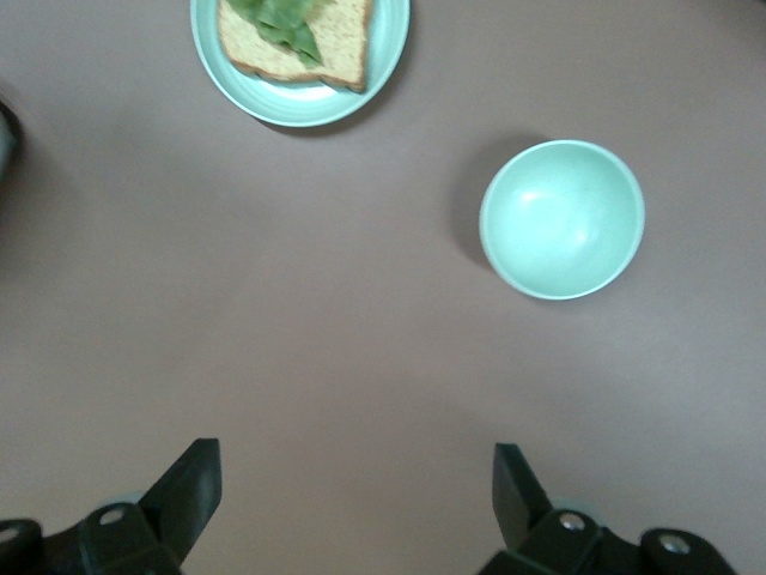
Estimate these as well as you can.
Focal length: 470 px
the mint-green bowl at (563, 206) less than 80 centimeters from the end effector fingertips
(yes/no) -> Yes.
